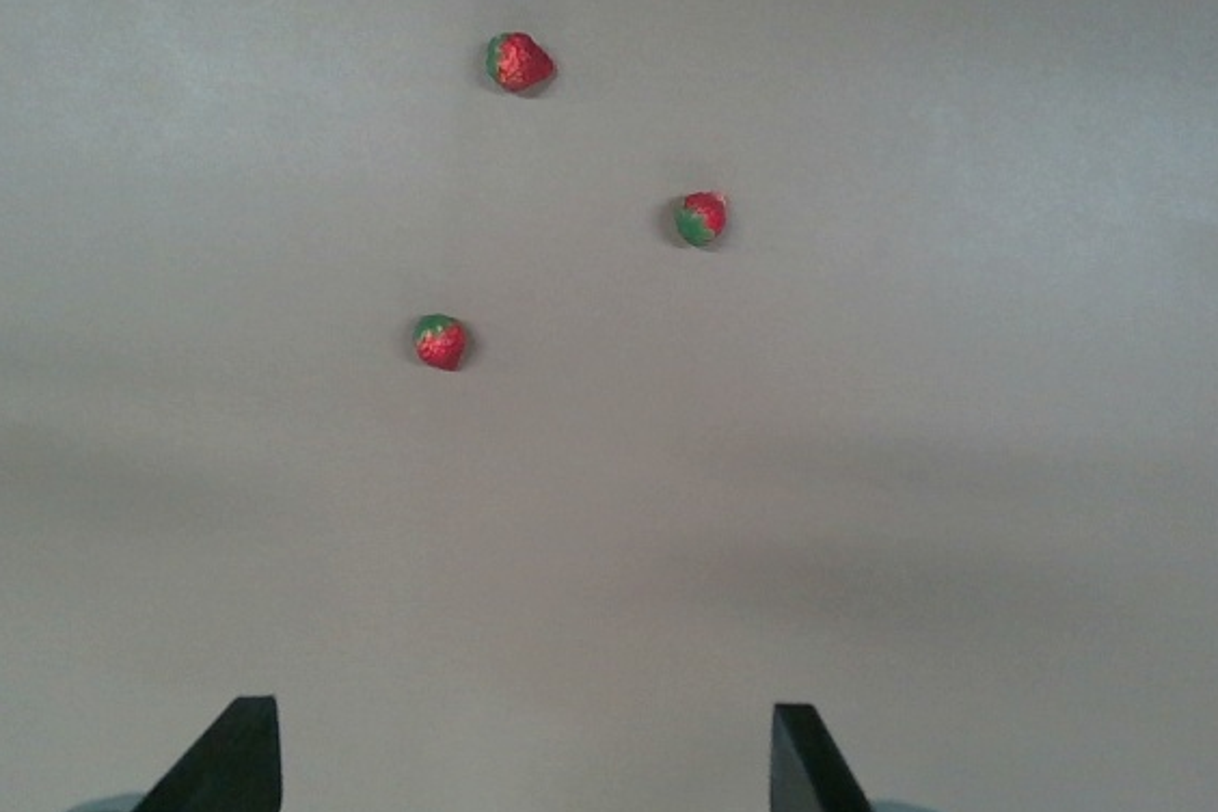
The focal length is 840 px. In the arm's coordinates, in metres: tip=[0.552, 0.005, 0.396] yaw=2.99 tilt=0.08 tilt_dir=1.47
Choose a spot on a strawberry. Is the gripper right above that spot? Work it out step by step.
Strawberry: pixel (519, 63)
Going straight down, the gripper lands at: (563, 385)
Offset right in the picture ≈ -0.024 m
Offset up in the picture ≈ 0.197 m
Picture right, in the arm's axes = (cos(yaw), sin(yaw)) = (cos(2.99), sin(2.99)) = (-0.989, 0.151)
Picture up, in the arm's axes = (-sin(yaw), cos(yaw)) = (-0.151, -0.989)
Move = offset right · picture right + offset up · picture up = -0.024 · (-0.989, 0.151) + 0.197 · (-0.151, -0.989) = (-0.006, -0.198) m
New position = tip + move = (0.552, 0.005) + (-0.006, -0.198) = (0.546, -0.193) m
Length of the move = √((-0.006)² + (-0.198)²) = 0.198 m
Lined up (within 0.02 m)? 0.198 ≥ 0.02, so no
